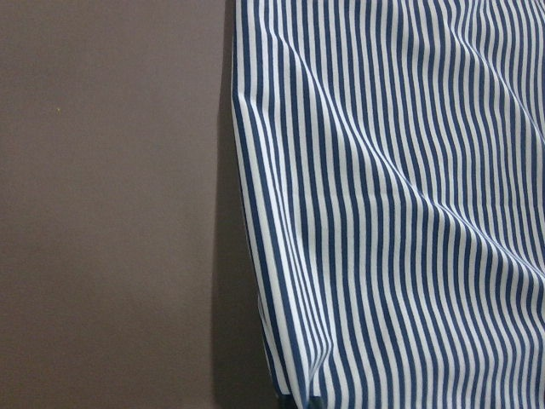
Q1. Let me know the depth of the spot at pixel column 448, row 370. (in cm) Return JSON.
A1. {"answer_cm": 20.0}

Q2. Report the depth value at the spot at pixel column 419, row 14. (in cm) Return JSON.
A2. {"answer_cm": 23.2}

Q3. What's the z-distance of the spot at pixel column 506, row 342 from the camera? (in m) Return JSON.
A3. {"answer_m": 0.212}

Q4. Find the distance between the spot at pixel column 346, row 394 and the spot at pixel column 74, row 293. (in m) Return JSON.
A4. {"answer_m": 0.128}

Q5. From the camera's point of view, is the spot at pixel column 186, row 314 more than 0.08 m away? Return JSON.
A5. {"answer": true}

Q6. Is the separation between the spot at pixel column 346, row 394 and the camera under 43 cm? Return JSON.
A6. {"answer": true}

